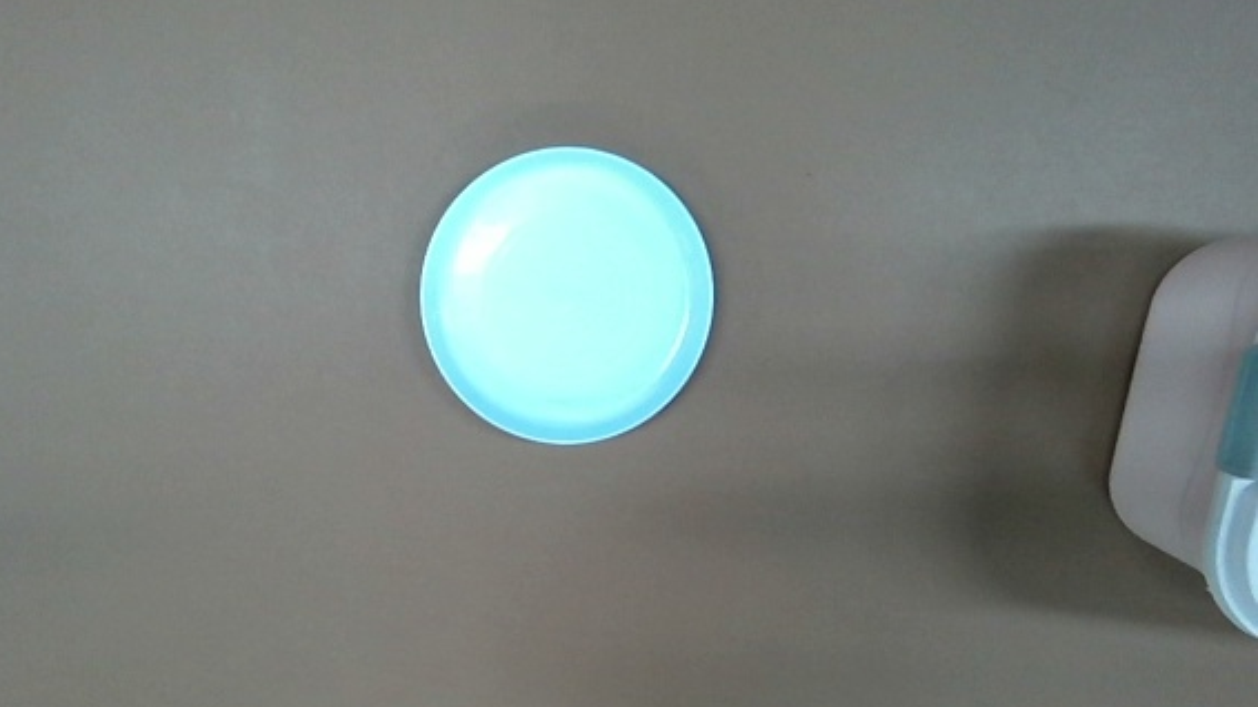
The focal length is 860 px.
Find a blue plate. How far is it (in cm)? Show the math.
Pixel: (570, 287)
Edge pixels: (566, 147), (566, 443)
Span in the image = 443 - 147 = 296 px
Real span ≈ 18.6 cm
Distance from the camera = focal length · real span / span in the image = 860 · 18.6 / 296 = 54.0 cm
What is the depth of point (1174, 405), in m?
0.493
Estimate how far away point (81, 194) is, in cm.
56.2
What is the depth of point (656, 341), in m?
0.558
